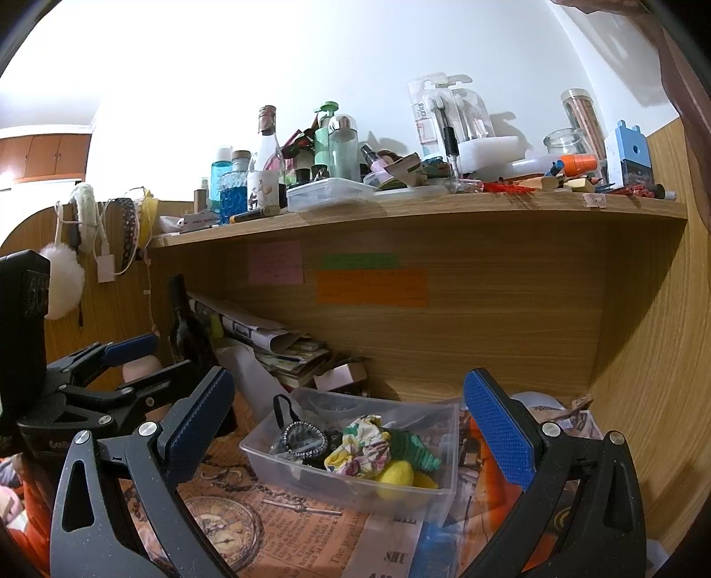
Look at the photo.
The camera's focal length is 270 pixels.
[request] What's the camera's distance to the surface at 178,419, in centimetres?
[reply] roughly 7.1 centimetres
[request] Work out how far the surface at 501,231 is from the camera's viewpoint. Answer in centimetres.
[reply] roughly 36.7 centimetres
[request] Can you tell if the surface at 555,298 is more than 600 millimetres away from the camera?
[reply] no
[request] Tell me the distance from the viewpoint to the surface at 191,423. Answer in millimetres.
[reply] roughly 72 millimetres
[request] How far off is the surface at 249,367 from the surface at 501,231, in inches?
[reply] roughly 18.5 inches
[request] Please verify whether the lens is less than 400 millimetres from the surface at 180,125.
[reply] no
